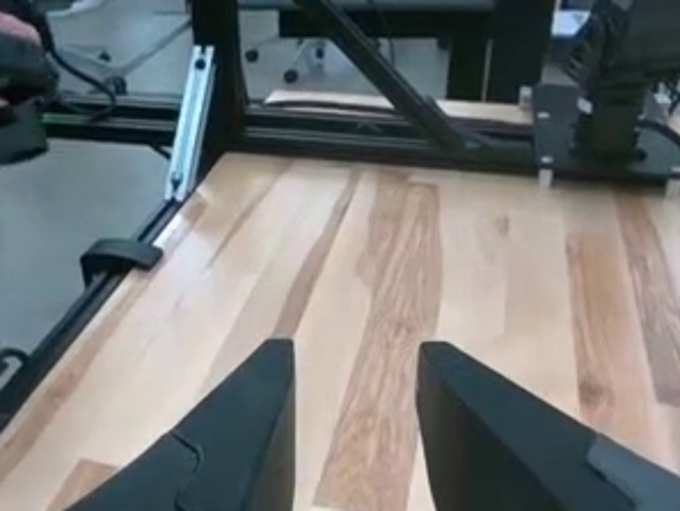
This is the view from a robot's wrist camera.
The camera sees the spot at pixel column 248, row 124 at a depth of 755 millimetres.
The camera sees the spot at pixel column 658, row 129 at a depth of 697 millimetres.
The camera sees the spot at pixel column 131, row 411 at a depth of 430 millimetres.
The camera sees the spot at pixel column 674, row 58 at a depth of 610 millimetres.
